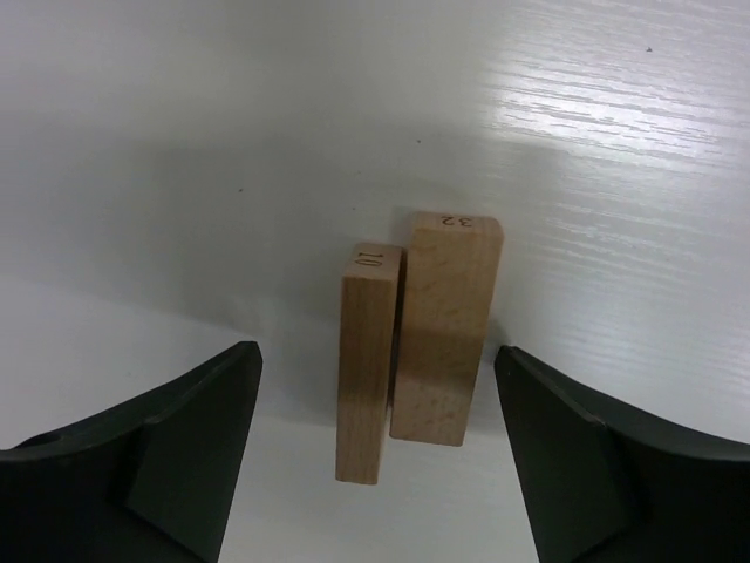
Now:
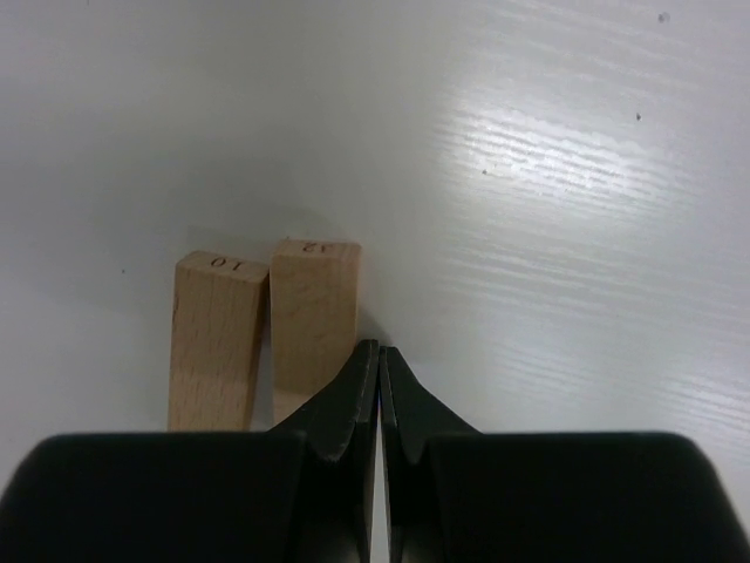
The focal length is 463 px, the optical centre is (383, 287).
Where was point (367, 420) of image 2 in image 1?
on the gripper
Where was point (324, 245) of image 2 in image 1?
moved
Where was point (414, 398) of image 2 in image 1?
on the gripper
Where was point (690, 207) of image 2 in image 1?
out of view
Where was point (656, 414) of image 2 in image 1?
out of view
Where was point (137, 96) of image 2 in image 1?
out of view
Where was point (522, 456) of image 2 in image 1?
on the gripper
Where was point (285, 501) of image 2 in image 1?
on the gripper
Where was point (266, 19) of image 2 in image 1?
out of view
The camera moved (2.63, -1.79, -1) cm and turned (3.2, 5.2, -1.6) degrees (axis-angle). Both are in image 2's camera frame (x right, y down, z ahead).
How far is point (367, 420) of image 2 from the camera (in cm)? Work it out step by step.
Match in image 1: it moves with the camera, so can't triangulate
Depth ≈ 8.6 cm
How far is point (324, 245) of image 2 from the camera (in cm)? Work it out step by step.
Match in image 1: it moved, so can't triangulate
Depth ≈ 13.4 cm
